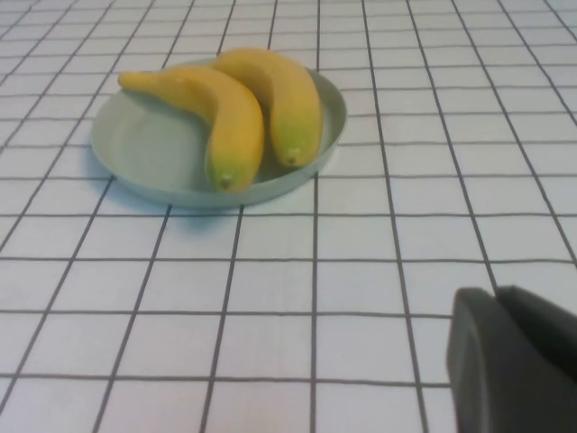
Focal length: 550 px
> Can you tell if point (x=415, y=161) is more than 100 centimeters away from the camera? Write 1 for yes and 0 for no.
0
> Does point (x=44, y=96) fall at a range of less than 20 centimeters from the camera? Write 1 for yes and 0 for no.
0
> Which is nearer to the camera, would you say: point (x=544, y=126) or point (x=59, y=349)?
point (x=59, y=349)
> How much distance separates the camera from point (x=269, y=52)?
43.7 centimeters
> What's the spatial distance between point (x=44, y=96) and point (x=415, y=161)?
34.1 centimeters
> From where the camera is, is point (x=410, y=20) the more distant one compared to point (x=41, y=176)? Write 1 for yes and 0 for no.
1
